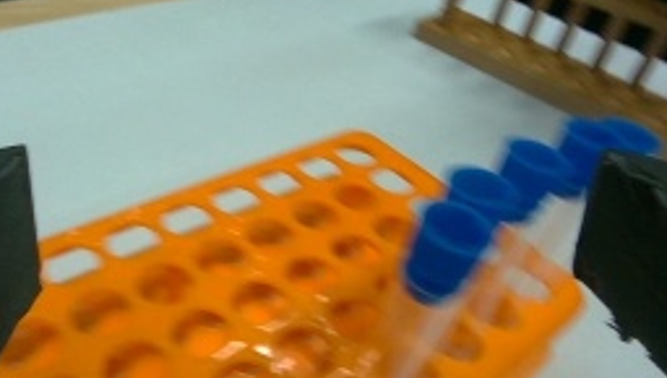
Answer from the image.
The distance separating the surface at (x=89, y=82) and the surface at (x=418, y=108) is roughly 8.9 inches.
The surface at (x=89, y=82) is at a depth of 14.0 inches.
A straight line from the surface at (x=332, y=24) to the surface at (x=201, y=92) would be 6.8 inches long.
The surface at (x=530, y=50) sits 19.4 inches from the camera.
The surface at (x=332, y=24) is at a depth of 19.6 inches.
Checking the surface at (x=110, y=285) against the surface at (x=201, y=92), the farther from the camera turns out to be the surface at (x=201, y=92).
